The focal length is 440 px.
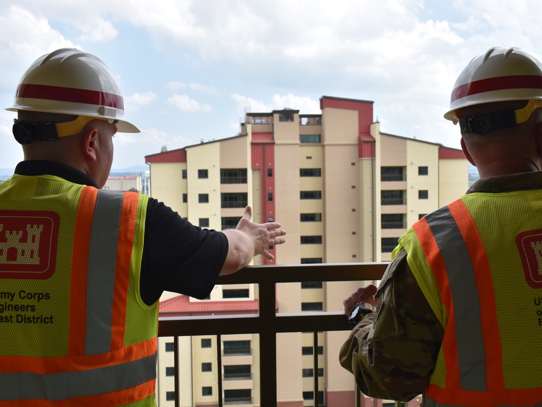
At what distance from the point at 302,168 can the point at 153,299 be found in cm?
2293

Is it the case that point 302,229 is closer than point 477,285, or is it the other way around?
point 477,285

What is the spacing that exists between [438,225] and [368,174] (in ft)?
71.9

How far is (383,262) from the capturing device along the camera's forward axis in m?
1.04

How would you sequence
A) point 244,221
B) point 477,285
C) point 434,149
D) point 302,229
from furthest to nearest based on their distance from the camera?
point 302,229
point 434,149
point 244,221
point 477,285

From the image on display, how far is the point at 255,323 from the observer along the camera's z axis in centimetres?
105

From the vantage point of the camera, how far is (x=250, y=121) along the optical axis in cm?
2122

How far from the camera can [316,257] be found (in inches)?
973

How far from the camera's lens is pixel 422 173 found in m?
20.7

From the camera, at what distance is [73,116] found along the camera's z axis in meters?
0.82

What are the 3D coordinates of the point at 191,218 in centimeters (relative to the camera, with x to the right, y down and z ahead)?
(-358, 68, 1966)

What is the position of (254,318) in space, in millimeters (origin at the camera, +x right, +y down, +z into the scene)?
(-39, 274, 1044)

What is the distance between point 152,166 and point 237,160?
3.74 meters

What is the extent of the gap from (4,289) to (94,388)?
208mm

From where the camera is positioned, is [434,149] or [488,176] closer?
[488,176]

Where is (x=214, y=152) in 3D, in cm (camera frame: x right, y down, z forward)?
(-251, -226, 1961)

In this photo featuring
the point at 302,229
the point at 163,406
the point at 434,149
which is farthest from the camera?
the point at 302,229

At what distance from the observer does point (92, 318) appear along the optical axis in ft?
2.27

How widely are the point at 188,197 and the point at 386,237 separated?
10.2 m

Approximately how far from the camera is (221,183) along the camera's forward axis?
2008cm

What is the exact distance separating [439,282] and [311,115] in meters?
23.0

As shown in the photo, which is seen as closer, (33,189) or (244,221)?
(33,189)

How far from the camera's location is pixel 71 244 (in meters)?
0.69
